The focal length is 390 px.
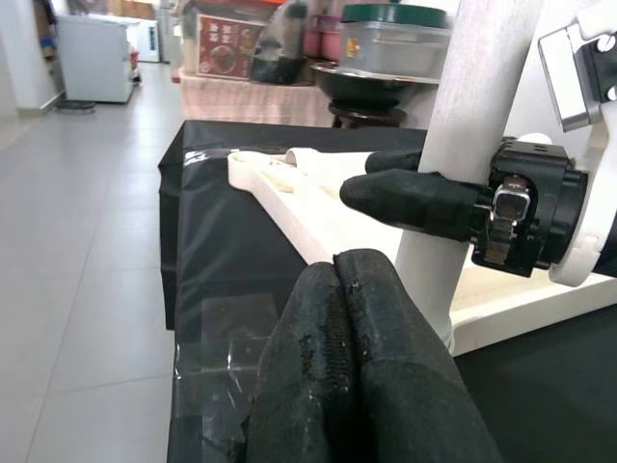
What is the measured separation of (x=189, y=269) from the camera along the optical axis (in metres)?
0.314

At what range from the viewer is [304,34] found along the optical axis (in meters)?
1.177

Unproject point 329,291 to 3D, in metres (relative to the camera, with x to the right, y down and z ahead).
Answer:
(0.003, 0.012, 0.076)

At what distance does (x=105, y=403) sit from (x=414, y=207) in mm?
900

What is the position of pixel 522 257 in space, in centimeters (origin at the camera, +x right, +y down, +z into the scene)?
(8.9, 1.1, 16.5)

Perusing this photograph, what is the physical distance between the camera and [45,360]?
2.911ft

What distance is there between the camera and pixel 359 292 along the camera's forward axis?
75 millimetres

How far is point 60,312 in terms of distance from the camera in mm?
988

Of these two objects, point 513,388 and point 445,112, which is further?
point 513,388

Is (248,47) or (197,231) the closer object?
(197,231)

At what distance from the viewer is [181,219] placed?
1.286 feet

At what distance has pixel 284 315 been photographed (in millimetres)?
75

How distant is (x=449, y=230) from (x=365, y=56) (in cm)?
92.7

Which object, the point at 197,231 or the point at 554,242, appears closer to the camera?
the point at 554,242

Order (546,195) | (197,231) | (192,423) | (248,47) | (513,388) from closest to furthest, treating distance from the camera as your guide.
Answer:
(546,195)
(192,423)
(513,388)
(197,231)
(248,47)

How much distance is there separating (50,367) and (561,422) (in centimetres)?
100.0

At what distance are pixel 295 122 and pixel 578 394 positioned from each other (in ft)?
3.514

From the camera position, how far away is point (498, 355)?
26.9cm

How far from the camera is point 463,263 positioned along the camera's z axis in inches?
7.83

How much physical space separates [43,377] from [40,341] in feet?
0.327

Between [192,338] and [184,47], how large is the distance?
1048mm

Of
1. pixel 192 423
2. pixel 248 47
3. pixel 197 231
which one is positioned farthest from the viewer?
pixel 248 47

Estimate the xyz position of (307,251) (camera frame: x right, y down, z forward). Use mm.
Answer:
(-4, 16, 331)
